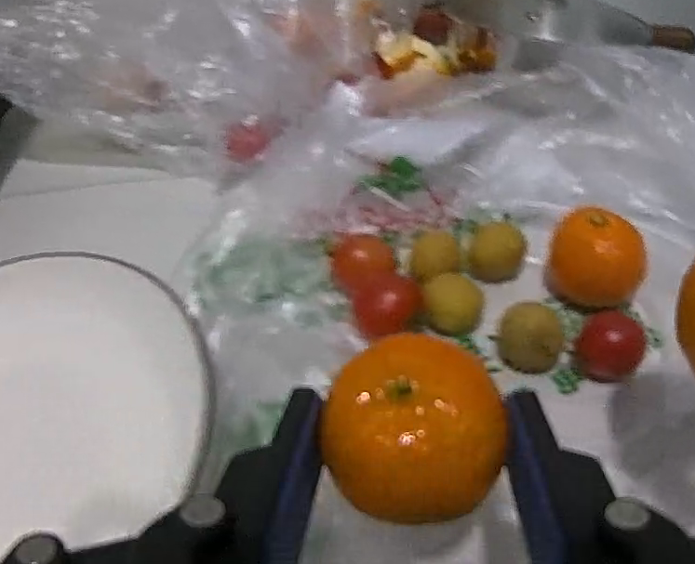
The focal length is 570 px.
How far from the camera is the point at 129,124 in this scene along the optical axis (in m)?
0.335

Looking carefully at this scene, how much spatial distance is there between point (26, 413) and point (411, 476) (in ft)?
0.555

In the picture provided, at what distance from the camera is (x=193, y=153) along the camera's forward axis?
1.100 ft

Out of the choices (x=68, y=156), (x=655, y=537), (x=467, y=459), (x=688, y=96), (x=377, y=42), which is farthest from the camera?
(x=377, y=42)

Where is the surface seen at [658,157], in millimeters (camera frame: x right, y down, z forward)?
(156, -63, 253)

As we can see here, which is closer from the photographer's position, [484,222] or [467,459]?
[467,459]

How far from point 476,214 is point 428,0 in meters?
0.310

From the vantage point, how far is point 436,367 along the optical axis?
110 mm

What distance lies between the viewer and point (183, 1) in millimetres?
291

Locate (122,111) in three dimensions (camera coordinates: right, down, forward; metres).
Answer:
(-0.145, -0.106, 0.331)

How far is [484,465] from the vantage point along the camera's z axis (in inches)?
4.09

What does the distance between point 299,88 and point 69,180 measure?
0.545 feet

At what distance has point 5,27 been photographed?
313 millimetres

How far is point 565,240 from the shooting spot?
0.226m

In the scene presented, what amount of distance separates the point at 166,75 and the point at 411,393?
27.8 cm

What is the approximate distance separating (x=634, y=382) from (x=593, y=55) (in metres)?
0.168

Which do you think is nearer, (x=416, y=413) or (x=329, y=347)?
(x=416, y=413)

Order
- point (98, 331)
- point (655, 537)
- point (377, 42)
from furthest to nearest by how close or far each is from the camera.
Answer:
point (377, 42)
point (98, 331)
point (655, 537)

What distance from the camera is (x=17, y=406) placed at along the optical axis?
0.198 metres

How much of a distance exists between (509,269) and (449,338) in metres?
0.046

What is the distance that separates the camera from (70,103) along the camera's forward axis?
32.8cm

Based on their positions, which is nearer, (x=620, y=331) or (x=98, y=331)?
(x=620, y=331)

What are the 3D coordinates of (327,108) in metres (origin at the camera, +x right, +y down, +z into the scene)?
(-0.010, -0.080, 0.255)
